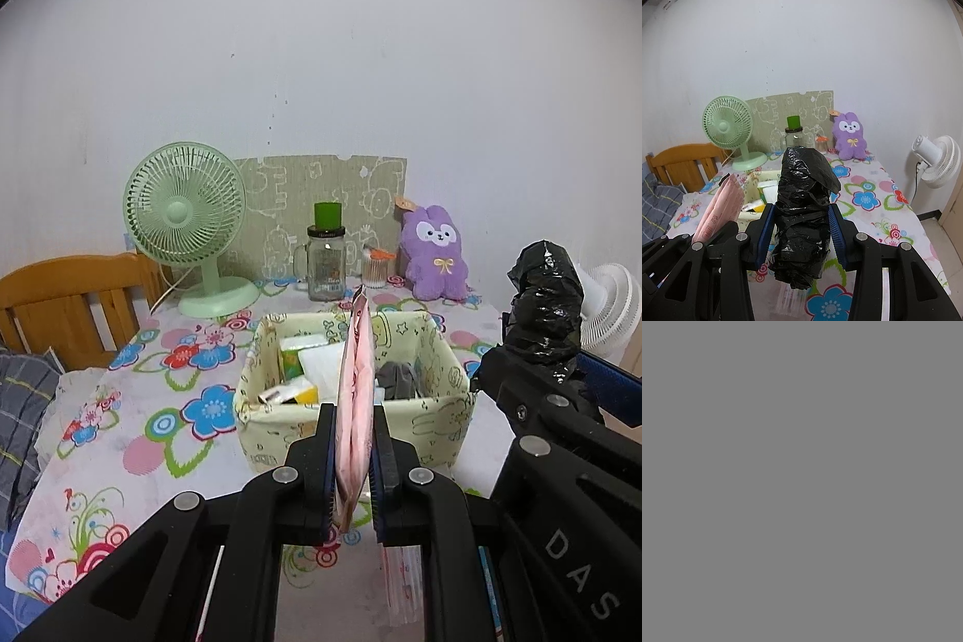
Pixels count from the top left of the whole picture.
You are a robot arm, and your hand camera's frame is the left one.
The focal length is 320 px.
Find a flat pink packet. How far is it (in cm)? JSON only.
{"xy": [358, 384], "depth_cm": 10.1}
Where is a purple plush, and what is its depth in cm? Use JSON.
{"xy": [435, 254], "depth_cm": 61.6}
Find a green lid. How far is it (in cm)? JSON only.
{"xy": [328, 216], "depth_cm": 55.3}
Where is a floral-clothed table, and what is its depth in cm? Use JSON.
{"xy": [164, 384], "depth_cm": 38.9}
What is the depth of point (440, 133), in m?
0.602
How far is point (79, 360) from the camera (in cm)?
73.2
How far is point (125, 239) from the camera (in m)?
0.622
